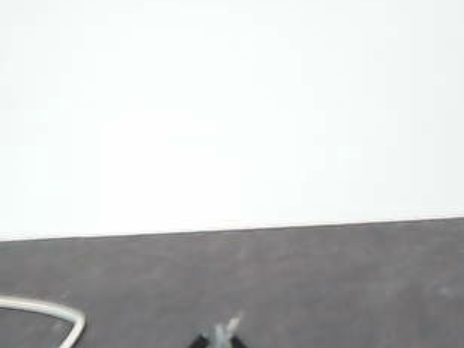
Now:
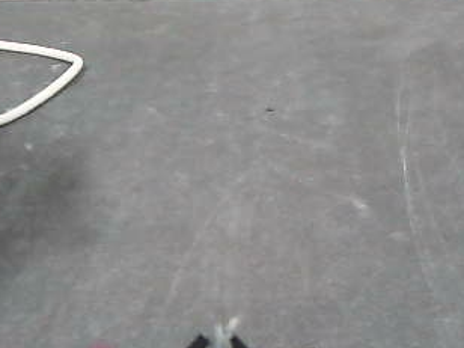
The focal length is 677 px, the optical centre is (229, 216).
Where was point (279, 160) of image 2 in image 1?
out of view
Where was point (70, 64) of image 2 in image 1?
[71, 324]
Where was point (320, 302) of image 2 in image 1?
out of view
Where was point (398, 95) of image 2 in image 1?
out of view
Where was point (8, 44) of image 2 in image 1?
[12, 300]
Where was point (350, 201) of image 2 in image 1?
out of view
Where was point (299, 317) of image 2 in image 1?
out of view
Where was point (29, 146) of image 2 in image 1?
out of view
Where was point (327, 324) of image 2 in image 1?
out of view
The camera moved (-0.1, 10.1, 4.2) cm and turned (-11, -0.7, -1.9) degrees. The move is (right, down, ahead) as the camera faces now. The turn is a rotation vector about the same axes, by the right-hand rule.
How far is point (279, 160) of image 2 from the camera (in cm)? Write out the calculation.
In image 1: out of view, so can't triangulate
Depth: about 43.2 cm
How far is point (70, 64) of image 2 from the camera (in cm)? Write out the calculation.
In image 1: (71, 324)
Lens distortion: small
With the camera's turn undone = (71, 324) rotated by (11, 0.7, 1.9) degrees = (80, 188)
Parallax in y = 188 - 64 = 124 px
Pixels from centre = 188 - 216 = -28 px
Depth = (focal length * move down - pixels from centre * move ahead) / parallax = (677 * 10.1 - (-28) * 4.2) / 124 = (6837.7 - (-117.6)) / 124 = 6955.3 / 124 = 56.1 cm
